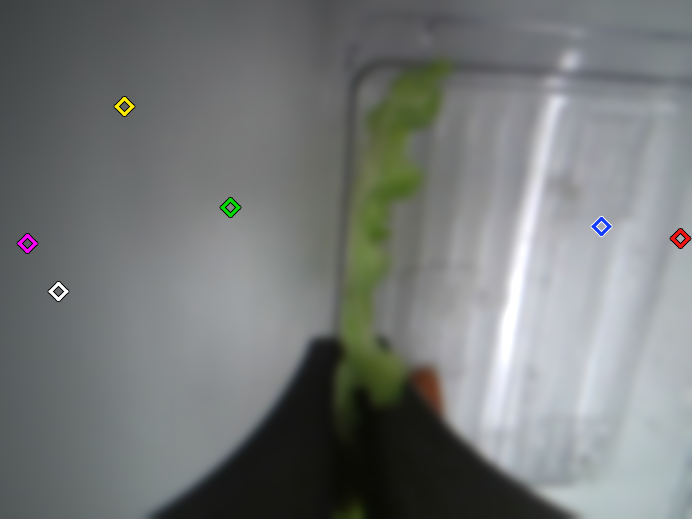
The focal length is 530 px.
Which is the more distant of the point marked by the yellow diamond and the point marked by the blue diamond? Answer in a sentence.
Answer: I think the point marked by the blue diamond.
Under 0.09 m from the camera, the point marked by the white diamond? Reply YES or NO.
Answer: NO
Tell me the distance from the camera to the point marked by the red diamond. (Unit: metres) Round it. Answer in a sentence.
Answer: The camera is 0.22 m from the point marked by the red diamond.
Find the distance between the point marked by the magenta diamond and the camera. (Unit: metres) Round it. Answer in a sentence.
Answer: The point marked by the magenta diamond sits about 0.19 m away.
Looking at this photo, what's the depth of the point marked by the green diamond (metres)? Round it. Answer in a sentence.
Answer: I'd estimate 0.19 m.
